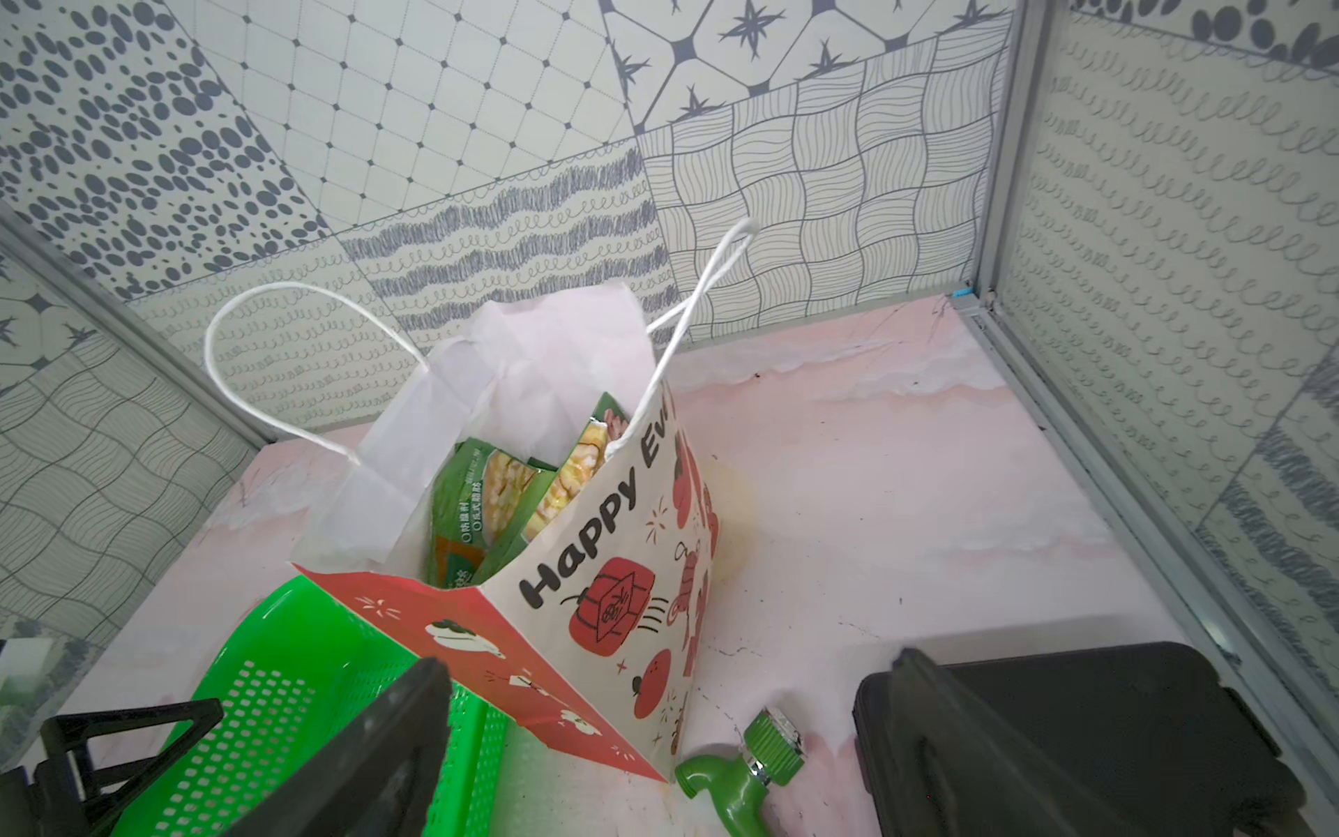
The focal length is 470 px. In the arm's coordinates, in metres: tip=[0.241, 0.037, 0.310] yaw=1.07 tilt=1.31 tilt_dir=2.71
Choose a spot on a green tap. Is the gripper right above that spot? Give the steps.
Green tap: at (740, 768)
Going straight down, the gripper lands: below the image
Error right in the image ≈ -0.021 m
Error up in the image ≈ 0.045 m
Image right, in the arm's axes = (cos(yaw), sin(yaw)) = (cos(1.07), sin(1.07)) = (0.480, 0.877)
Image up, in the arm's axes = (-sin(yaw), cos(yaw)) = (-0.877, 0.480)
Move = error right × image right + error up × image up = -0.021 × (0.480, 0.877) + 0.045 × (-0.877, 0.480) = (-0.050, 0.003) m
Goal = tip + move = (0.241, 0.037) + (-0.050, 0.003) = (0.191, 0.040) m
Length of the move = √((-0.050)² + 0.003²) = 0.050 m
Lined up (within 0.02 m)? 0.050 ≥ 0.02, so no
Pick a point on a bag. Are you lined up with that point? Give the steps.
Bag: at (601, 552)
Going straight down, the gripper lands: below the image
Error right in the image ≈ -0.057 m
Error up in the image ≈ 0.092 m
Image right, in the arm's axes = (cos(yaw), sin(yaw)) = (cos(1.07), sin(1.07)) = (0.480, 0.877)
Image up, in the arm's axes = (-sin(yaw), cos(yaw)) = (-0.877, 0.480)
Move = error right × image right + error up × image up = -0.057 × (0.480, 0.877) + 0.092 × (-0.877, 0.480) = (-0.108, -0.006) m
Goal = tip + move = (0.241, 0.037) + (-0.108, -0.006) = (0.133, 0.031) m
Length of the move = √((-0.108)² + (-0.006)²) = 0.108 m
Lined up (within 0.02 m)? 0.108 ≥ 0.02, so no
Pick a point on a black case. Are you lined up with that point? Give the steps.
Black case: at (1086, 695)
Going straight down, the gripper lands: below the image
Error right in the image ≈ 0.178 m
Error up in the image ≈ 0.059 m
Image right, in the arm's axes = (cos(yaw), sin(yaw)) = (cos(1.07), sin(1.07)) = (0.480, 0.877)
Image up, in the arm's axes = (-sin(yaw), cos(yaw)) = (-0.877, 0.480)
Move = error right × image right + error up × image up = 0.178 × (0.480, 0.877) + 0.059 × (-0.877, 0.480) = (0.034, 0.184) m
Goal = tip + move = (0.241, 0.037) + (0.034, 0.184) = (0.275, 0.221) m
Length of the move = √(0.034² + 0.184²) = 0.187 m
Lined up (within 0.02 m)? 0.187 ≥ 0.02, so no
